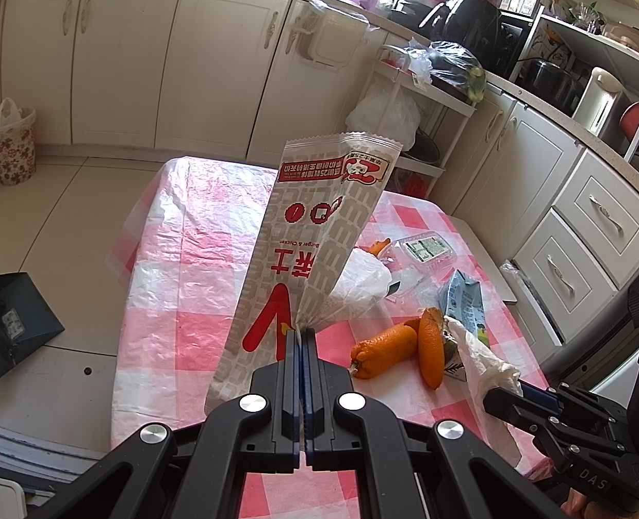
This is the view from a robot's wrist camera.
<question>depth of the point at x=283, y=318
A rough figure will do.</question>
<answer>Approx. 12 cm.</answer>
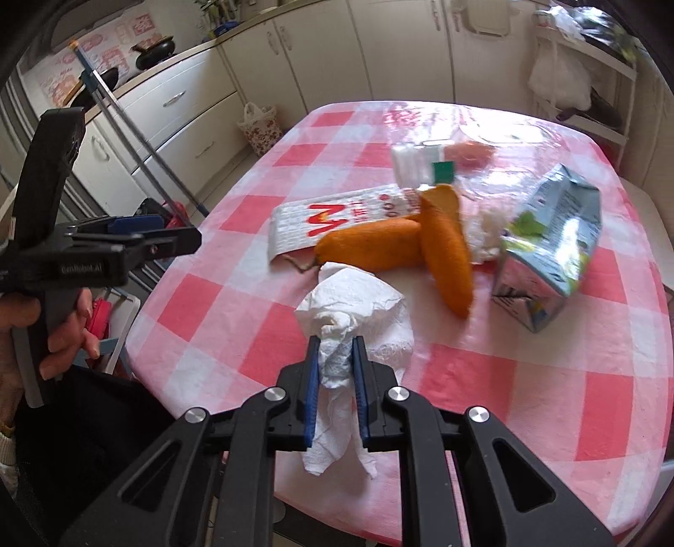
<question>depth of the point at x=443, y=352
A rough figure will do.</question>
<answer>Approx. 14 cm.</answer>
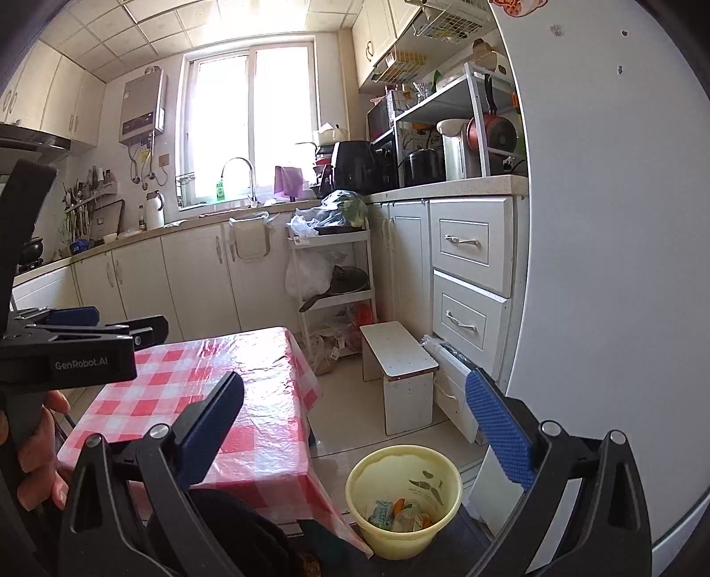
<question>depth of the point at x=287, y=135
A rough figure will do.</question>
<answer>Approx. 172 cm.</answer>
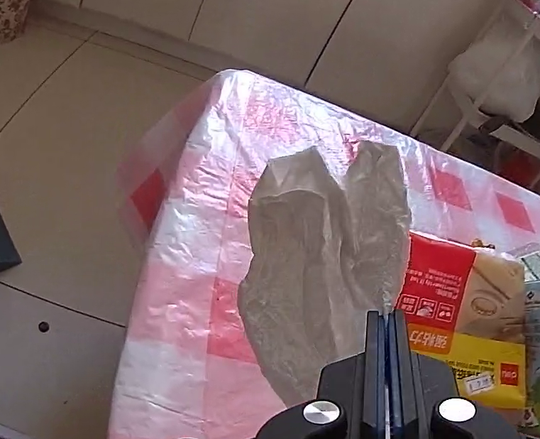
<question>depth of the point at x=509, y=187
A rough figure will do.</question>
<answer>Approx. 54 cm.</answer>
